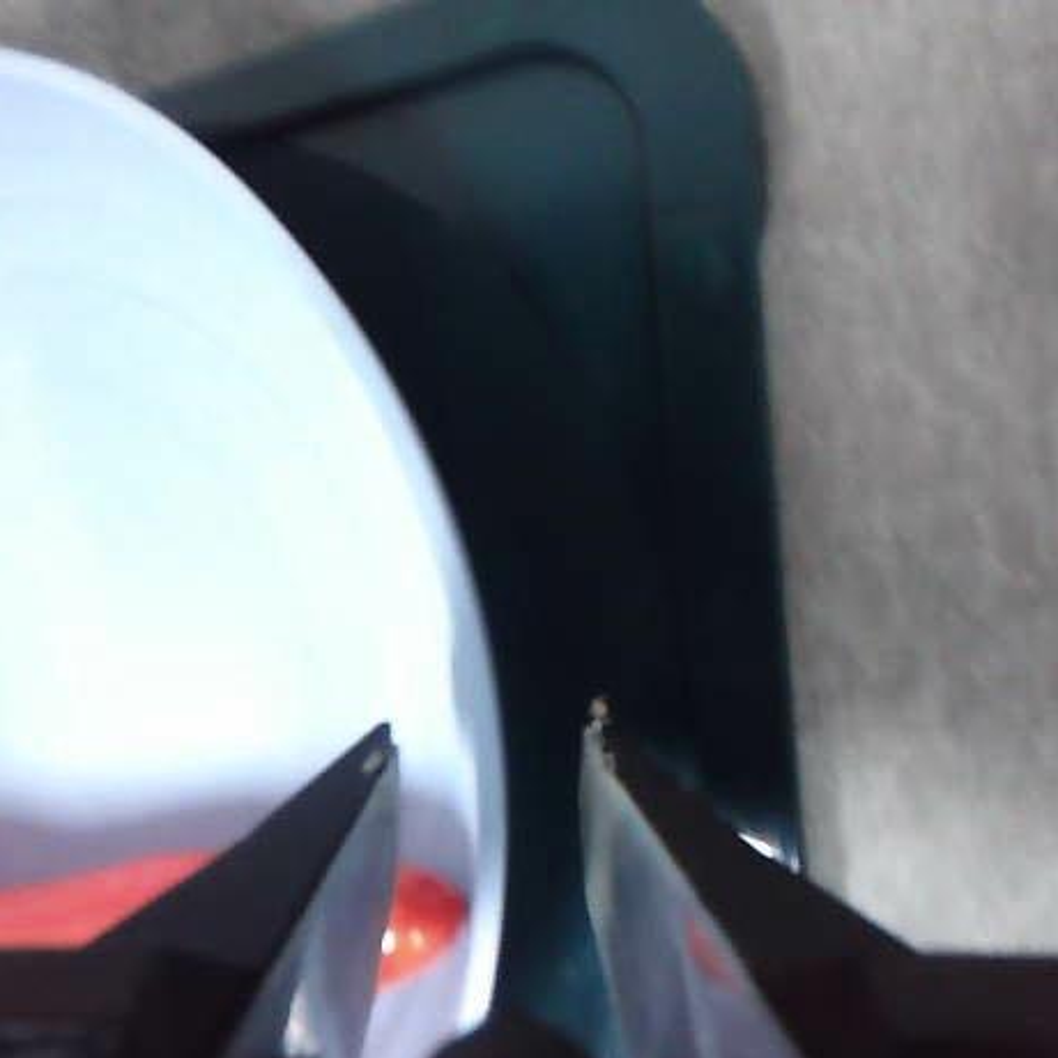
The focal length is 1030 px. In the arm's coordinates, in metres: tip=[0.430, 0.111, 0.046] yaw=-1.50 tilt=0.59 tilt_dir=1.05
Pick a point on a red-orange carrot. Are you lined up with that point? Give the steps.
Red-orange carrot: at (86, 909)
Where the gripper would land: (502, 796)
Gap right in the picture ~ -0.068 m
Gap up in the picture ~ -0.026 m
Picture right, in the arm's axes = (cos(yaw), sin(yaw)) = (cos(-1.50), sin(-1.50)) = (0.071, -0.997)
Picture up, in the arm's axes = (-sin(yaw), cos(yaw)) = (0.997, 0.071)
Move = gap right * picture right + gap up * picture up = -0.068 * (0.071, -0.997) + (-0.026) * (0.997, 0.071) = (-0.031, 0.066) m
New position = tip + move = (0.430, 0.111) + (-0.031, 0.066) = (0.399, 0.177) m
Distance to move = sqrt((-0.031)**2 + 0.066**2) = 0.073 m
Lined up (within 0.02 m)? 0.073 >= 0.02, so no
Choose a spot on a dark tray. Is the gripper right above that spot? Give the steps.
Dark tray: at (635, 346)
Where the gripper would land: (502, 796)
Gap right in the picture ~ 0.008 m
Gap up in the picture ~ 0.056 m
Picture right, in the arm's axes = (cos(yaw), sin(yaw)) = (cos(-1.50), sin(-1.50)) = (0.071, -0.997)
Picture up, in the arm's axes = (-sin(yaw), cos(yaw)) = (0.997, 0.071)
Move = gap right * picture right + gap up * picture up = 0.008 * (0.071, -0.997) + 0.056 * (0.997, 0.071) = (0.056, -0.004) m
New position = tip + move = (0.430, 0.111) + (0.056, -0.004) = (0.486, 0.107) m
Distance to move = sqrt(0.056**2 + (-0.004)**2) = 0.056 m
Lined up (within 0.02 m)? 0.056 >= 0.02, so no
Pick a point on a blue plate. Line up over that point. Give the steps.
Blue plate: at (86, 461)
Where the gripper would land: (502, 796)
Gap right in the picture ~ -0.087 m
Gap up in the picture ~ 0.041 m
Picture right, in the arm's axes = (cos(yaw), sin(yaw)) = (cos(-1.50), sin(-1.50)) = (0.071, -0.997)
Picture up, in the arm's axes = (-sin(yaw), cos(yaw)) = (0.997, 0.071)
Move = gap right * picture right + gap up * picture up = -0.087 * (0.071, -0.997) + 0.041 * (0.997, 0.071) = (0.035, 0.090) m
New position = tip + move = (0.430, 0.111) + (0.035, 0.090) = (0.465, 0.201) m
Distance to move = sqrt(0.035**2 + 0.090**2) = 0.097 m
Lined up before moving (within 0.02 m)? 0.097 >= 0.02, so no
